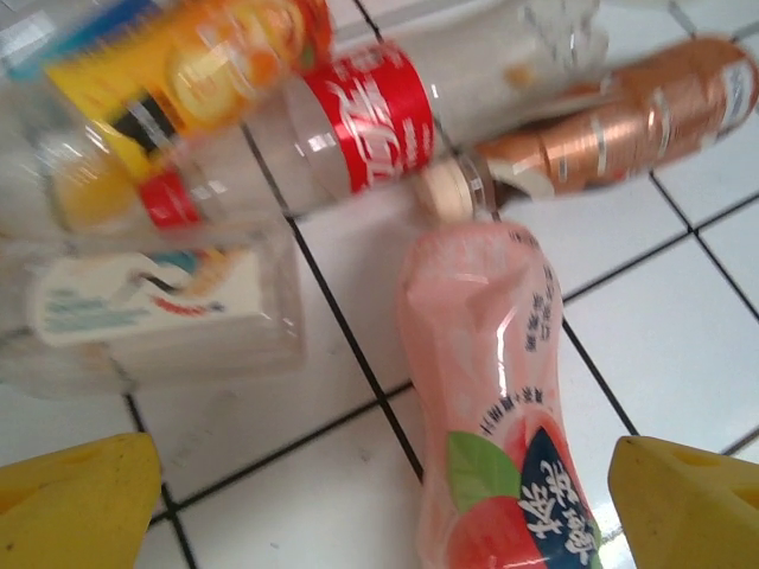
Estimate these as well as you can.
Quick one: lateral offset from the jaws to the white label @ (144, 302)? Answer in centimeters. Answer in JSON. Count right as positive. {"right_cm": -8.2}
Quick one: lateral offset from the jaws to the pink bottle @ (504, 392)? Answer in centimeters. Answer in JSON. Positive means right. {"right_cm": 4.2}
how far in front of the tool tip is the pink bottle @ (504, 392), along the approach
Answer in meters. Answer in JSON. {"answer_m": 0.061}
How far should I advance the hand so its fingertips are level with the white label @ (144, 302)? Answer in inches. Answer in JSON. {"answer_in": 2.8}
